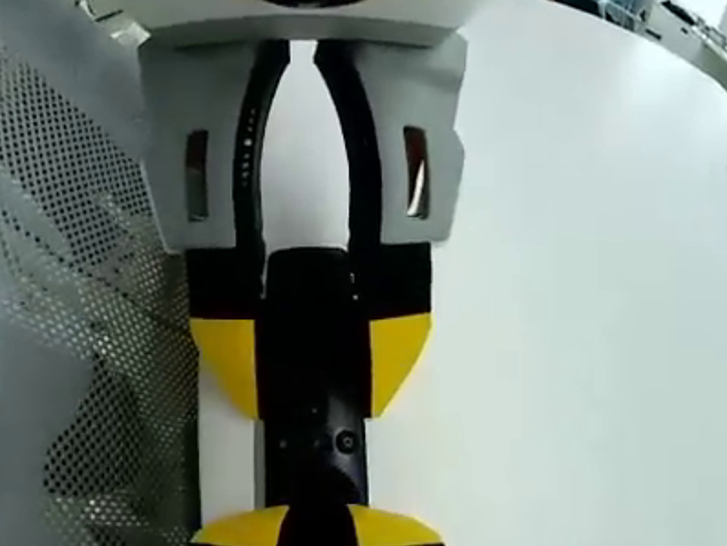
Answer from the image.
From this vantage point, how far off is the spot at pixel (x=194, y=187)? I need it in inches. 3.9 inches
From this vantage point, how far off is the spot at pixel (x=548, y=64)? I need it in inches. 13.3 inches
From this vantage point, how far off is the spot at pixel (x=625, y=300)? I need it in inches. 7.2 inches
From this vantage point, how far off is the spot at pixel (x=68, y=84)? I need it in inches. 5.2 inches
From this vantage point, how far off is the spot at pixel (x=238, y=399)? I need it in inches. 4.9 inches
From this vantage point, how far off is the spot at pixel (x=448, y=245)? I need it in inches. 7.5 inches
